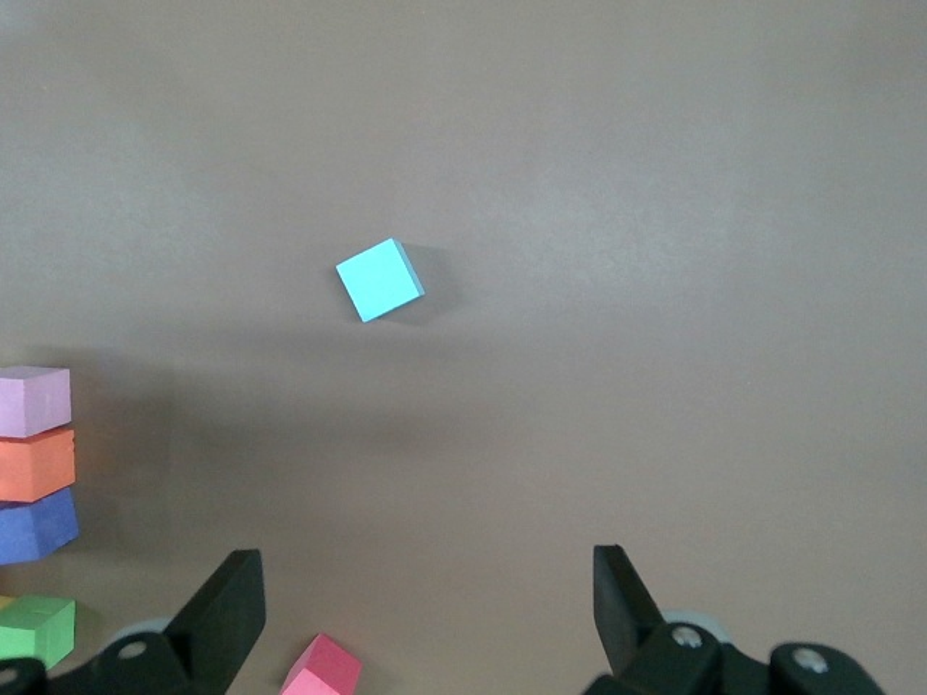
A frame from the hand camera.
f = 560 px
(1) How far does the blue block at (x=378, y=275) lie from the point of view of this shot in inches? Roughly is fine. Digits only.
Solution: 20
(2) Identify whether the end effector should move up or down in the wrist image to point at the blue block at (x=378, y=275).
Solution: up
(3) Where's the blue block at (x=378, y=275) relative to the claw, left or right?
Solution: left
